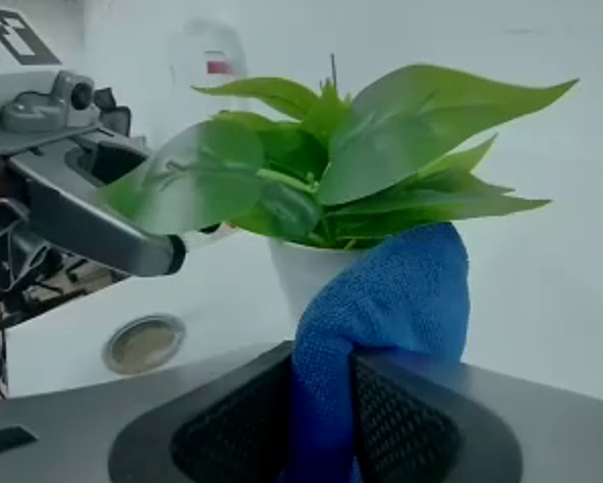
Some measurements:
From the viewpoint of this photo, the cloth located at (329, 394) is 9.7 cm away.
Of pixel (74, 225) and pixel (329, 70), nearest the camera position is pixel (74, 225).
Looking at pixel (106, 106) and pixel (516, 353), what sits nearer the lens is pixel (516, 353).
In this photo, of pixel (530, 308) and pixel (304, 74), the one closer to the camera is pixel (530, 308).
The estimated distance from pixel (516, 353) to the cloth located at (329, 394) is 96.3 cm.
